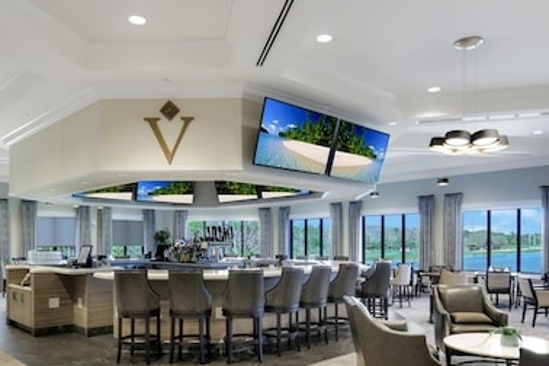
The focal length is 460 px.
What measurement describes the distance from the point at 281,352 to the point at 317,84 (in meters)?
3.54

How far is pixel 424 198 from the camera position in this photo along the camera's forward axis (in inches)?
500

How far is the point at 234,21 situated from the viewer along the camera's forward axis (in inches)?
185

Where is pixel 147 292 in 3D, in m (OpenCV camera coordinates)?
(-1.52, 1.33, 5.42)

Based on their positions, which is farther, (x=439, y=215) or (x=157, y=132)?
(x=439, y=215)

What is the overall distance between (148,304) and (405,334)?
3026 millimetres

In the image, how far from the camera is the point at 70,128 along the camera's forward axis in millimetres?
6539

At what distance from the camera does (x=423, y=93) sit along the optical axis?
7144 mm

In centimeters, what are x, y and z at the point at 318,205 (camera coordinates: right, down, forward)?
(150, 80, 1542)

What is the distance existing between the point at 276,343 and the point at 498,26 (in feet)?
15.3

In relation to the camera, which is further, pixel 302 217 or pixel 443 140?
pixel 302 217

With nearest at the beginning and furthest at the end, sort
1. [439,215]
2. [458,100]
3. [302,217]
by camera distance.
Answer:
[458,100] < [439,215] < [302,217]

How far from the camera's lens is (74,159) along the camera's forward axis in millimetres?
6364

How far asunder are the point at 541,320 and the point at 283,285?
5.96 m

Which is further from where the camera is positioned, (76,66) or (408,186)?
(408,186)

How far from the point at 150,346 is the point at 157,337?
18 cm

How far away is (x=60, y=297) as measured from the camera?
7.35 meters

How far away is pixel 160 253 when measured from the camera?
1025 centimetres

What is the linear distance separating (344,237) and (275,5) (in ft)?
36.8

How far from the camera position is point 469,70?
6174mm

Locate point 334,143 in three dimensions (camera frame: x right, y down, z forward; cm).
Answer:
(89, -56, 687)

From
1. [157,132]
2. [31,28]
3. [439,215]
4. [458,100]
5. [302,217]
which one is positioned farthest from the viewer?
[302,217]

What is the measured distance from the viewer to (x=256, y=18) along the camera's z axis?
424 centimetres
